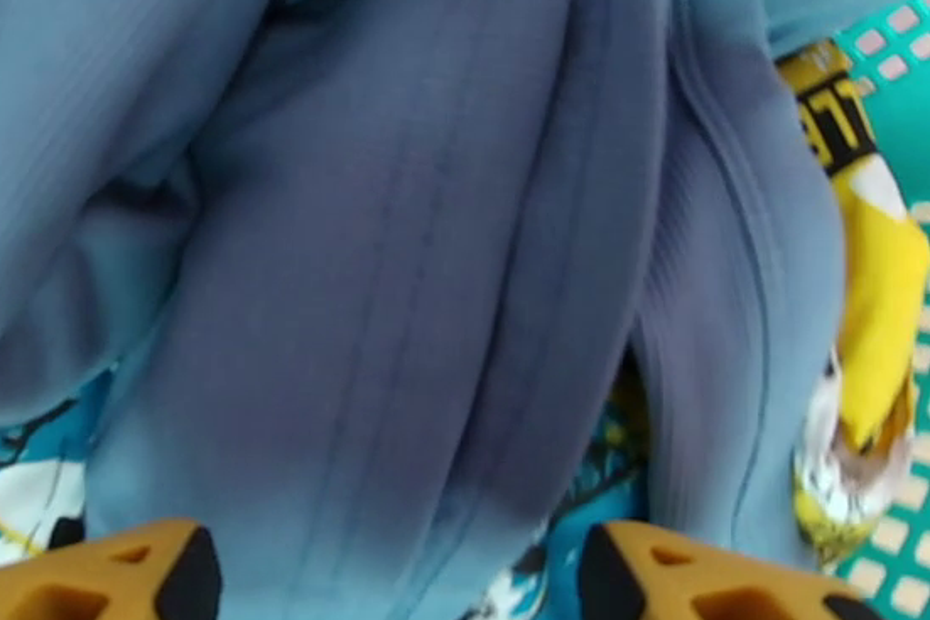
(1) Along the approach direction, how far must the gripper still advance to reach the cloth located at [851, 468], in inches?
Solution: 0.5in
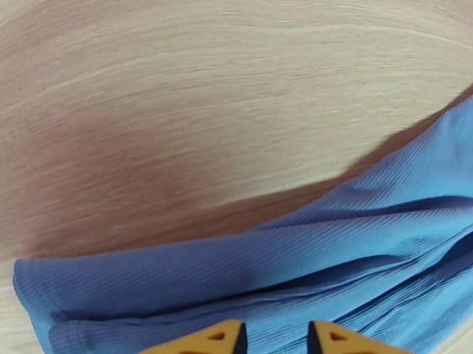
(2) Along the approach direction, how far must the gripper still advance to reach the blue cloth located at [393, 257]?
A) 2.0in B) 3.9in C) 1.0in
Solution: A
